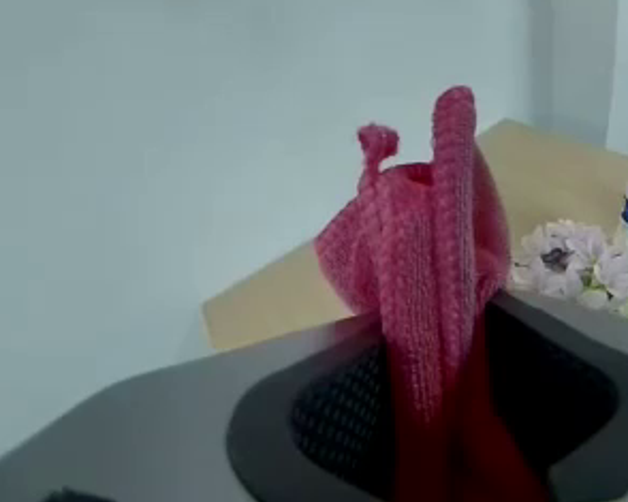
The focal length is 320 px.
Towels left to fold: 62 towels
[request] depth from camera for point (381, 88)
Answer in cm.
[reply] The depth of point (381, 88) is 66 centimeters.
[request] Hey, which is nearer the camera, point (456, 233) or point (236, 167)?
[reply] Weighing point (456, 233) against point (236, 167) for camera distance, the nearer is point (456, 233).
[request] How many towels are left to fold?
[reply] There are 62 towels left to fold.
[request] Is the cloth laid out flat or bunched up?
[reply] The cloth is bunched up.
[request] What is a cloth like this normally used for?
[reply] It is normally used for wiping and drying things.
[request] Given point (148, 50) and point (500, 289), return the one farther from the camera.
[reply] Given point (148, 50) and point (500, 289), the farther one from the lens is point (148, 50).
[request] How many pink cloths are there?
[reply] There is one pink cloth.
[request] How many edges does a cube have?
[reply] Twelve edges
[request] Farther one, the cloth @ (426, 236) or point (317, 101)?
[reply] Depth comparison of the cloth @ (426, 236) and point (317, 101): the farther is point (317, 101).
